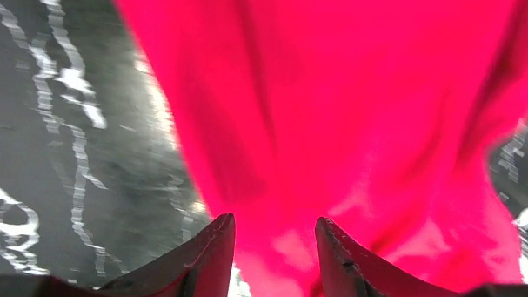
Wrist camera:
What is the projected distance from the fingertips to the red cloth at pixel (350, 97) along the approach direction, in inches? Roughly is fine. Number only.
2
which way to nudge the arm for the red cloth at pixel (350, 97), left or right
right
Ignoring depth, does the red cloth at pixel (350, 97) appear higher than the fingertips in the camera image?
yes
